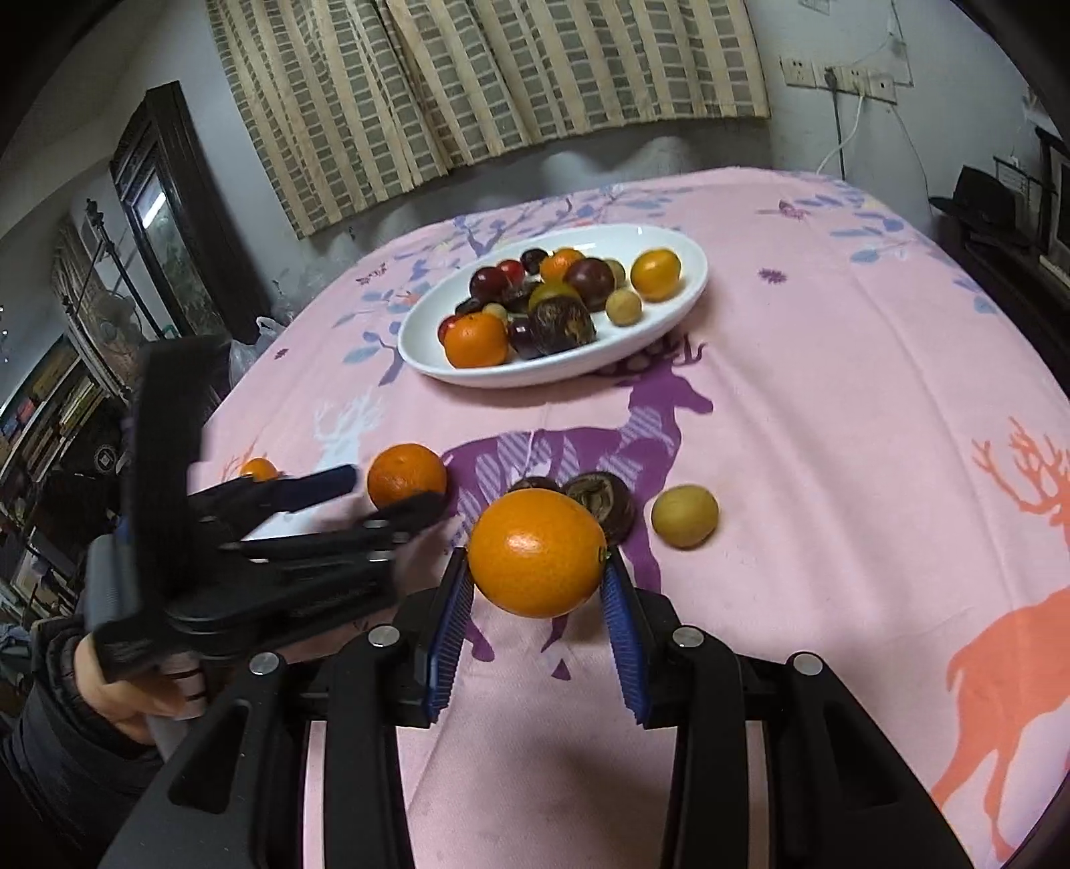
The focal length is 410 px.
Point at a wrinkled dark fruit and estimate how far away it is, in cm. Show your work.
Pixel: (603, 493)
Edge pixels: (582, 474), (630, 529)
Span in the image = √((630 − 582)² + (529 − 474)²) = 73 px
True span ≈ 3.2 cm
Distance from the camera = focal length × true span / span in the image = 410 × 3.2 / 73 = 18.0 cm
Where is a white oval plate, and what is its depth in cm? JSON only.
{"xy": [622, 242], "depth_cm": 35.5}
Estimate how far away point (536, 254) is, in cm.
37.6
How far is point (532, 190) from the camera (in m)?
0.950
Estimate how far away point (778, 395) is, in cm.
19.7
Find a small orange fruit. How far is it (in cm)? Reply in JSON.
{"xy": [536, 550], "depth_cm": 9.9}
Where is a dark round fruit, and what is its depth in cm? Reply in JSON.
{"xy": [562, 324], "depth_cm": 24.2}
